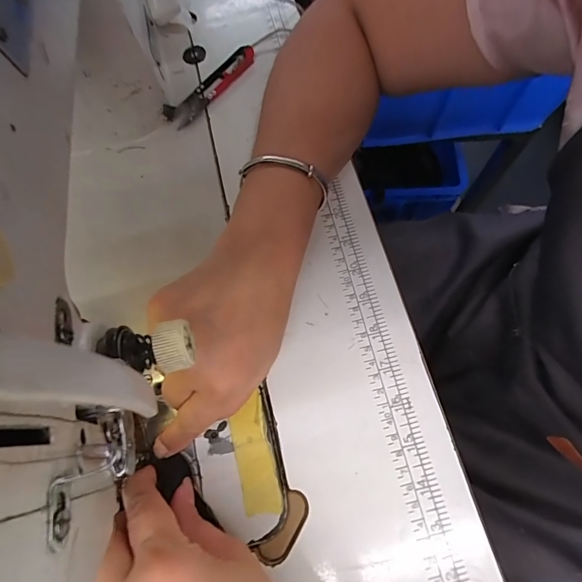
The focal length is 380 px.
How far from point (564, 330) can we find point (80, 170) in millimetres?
398

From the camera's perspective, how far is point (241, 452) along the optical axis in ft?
0.829

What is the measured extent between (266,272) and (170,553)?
14.8 centimetres

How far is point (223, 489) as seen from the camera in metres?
0.245

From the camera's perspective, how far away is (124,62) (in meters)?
0.281

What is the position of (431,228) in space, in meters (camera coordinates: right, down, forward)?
(0.181, -0.080, 0.488)

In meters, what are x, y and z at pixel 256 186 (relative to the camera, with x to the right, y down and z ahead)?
(-0.022, -0.068, 0.247)

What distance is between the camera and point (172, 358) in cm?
14.6

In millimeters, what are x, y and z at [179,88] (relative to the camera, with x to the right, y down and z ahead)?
(-106, -193, 363)

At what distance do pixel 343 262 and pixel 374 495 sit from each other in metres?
0.161

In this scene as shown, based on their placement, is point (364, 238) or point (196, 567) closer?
point (196, 567)

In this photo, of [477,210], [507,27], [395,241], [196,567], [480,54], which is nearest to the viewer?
[196,567]

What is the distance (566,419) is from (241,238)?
12.51 inches

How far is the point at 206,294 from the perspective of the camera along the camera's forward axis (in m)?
0.221

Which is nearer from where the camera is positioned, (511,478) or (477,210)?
(511,478)

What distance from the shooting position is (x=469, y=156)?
2.532 feet

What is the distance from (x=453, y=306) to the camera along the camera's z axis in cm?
44.3

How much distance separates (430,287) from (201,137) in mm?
303

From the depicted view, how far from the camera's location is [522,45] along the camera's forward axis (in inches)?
8.93

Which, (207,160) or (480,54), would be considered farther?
(207,160)

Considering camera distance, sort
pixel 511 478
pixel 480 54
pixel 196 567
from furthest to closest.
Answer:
1. pixel 511 478
2. pixel 480 54
3. pixel 196 567

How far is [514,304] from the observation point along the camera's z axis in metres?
0.374

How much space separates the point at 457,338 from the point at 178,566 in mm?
360
